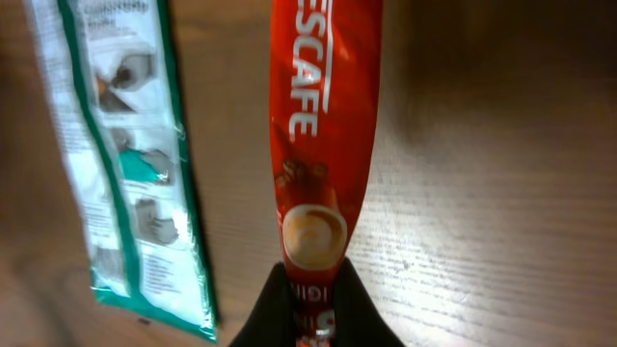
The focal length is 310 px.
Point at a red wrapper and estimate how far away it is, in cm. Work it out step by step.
Location: (326, 32)
Endpoints: (273, 165), (369, 169)
Span in the image = sqrt((369 - 273)^2 + (169 - 165)^2) = 96 px
Actual span ≈ 2.4 cm
Depth = focal length * actual span / span in the image = 310 * 2.4 / 96 = 7.8 cm
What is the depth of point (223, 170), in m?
0.197
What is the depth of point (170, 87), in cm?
18.8
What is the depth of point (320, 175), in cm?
7.6
